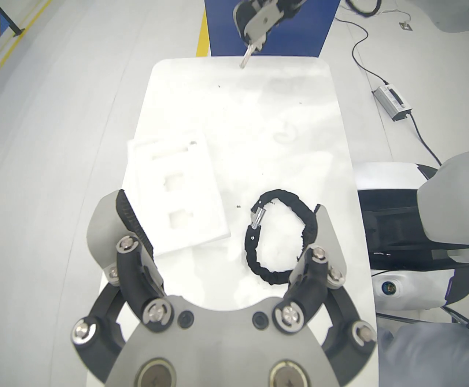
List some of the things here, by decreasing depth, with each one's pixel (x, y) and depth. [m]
silver power adapter: [392, 101]; 1.146 m
white foam tray: [179, 205]; 0.397 m
black chain lock: [307, 216]; 0.388 m

